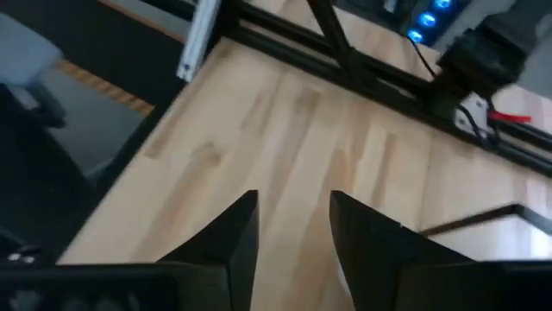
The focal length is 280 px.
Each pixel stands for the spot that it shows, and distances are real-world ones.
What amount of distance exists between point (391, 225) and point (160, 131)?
0.351m

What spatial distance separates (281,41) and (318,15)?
0.124 meters

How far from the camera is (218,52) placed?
0.451m

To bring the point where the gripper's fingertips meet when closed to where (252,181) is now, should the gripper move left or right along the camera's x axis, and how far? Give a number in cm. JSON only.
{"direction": "left", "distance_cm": 3.9}

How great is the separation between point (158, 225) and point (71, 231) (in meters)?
0.088

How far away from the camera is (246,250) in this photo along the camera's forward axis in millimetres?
73

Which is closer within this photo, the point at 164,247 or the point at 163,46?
the point at 164,247

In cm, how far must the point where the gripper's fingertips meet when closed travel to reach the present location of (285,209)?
25.1

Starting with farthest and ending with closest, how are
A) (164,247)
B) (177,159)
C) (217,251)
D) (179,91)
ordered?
(179,91)
(177,159)
(164,247)
(217,251)

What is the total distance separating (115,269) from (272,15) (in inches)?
20.16

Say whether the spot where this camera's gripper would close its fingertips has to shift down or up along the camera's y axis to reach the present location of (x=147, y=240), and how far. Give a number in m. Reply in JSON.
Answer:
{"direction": "down", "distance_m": 0.078}

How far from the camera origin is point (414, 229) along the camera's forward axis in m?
0.372

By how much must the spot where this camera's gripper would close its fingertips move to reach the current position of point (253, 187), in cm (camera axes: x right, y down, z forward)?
(-3.8, 2.5, 25.1)

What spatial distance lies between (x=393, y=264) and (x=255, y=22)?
0.486 metres

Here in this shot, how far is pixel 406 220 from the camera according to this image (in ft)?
1.232

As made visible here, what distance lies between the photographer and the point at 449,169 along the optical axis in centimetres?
42.6

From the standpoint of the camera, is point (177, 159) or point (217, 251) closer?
point (217, 251)

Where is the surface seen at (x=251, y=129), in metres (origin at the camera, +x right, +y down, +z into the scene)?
(-0.033, -0.035, 0.397)

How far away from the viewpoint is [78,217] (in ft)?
1.004

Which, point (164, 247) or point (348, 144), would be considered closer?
point (164, 247)

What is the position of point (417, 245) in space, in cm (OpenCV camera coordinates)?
(3.4, 2.2, 6.6)

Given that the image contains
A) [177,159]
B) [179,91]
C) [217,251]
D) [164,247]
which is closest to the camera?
[217,251]

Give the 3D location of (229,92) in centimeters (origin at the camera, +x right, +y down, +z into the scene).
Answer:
(-6.7, -9.3, 42.0)

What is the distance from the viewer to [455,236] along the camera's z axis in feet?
1.238

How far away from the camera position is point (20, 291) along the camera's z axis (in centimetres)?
3.6

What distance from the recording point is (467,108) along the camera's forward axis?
0.437 metres

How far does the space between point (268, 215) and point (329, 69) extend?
259 millimetres
